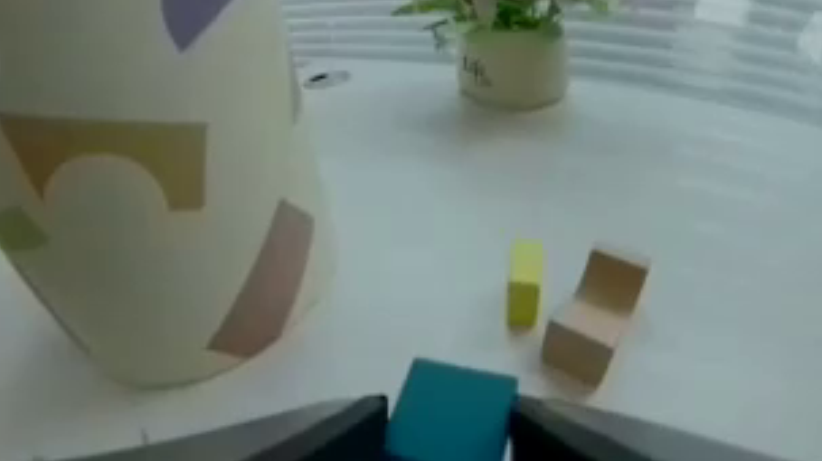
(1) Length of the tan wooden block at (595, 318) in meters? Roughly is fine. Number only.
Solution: 0.06
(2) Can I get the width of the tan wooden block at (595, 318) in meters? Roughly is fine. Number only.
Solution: 0.03
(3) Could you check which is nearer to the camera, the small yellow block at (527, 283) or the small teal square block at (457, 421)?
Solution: small teal square block
